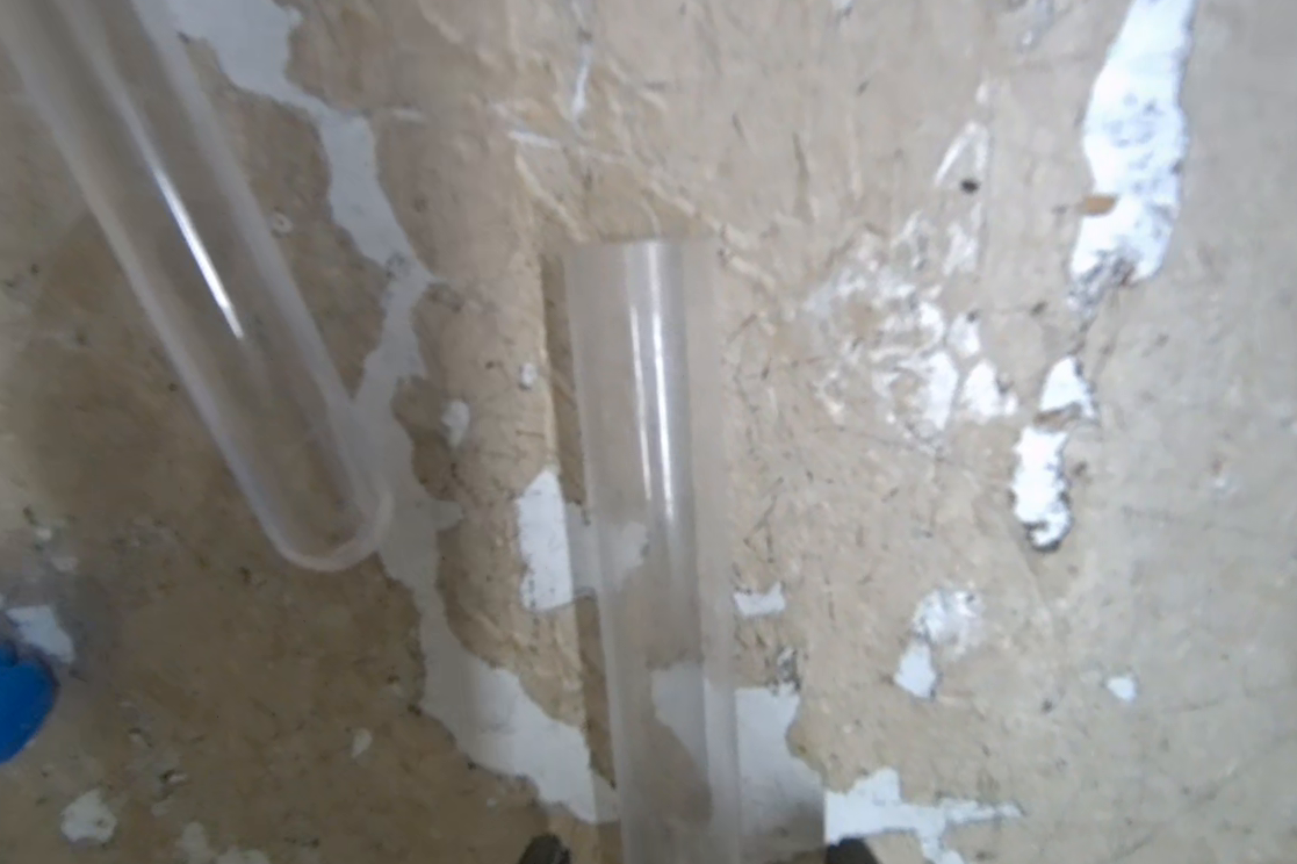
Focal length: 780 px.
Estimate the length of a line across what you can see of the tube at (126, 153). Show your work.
Real span ≈ 1.7 cm
Endpoints: (76, 177), (210, 113)
Span in pixels = √((210 - 76)² + (177 - 113)²) = 148 px
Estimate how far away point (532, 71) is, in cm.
8.2
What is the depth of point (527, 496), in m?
0.093
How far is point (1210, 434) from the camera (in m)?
0.088
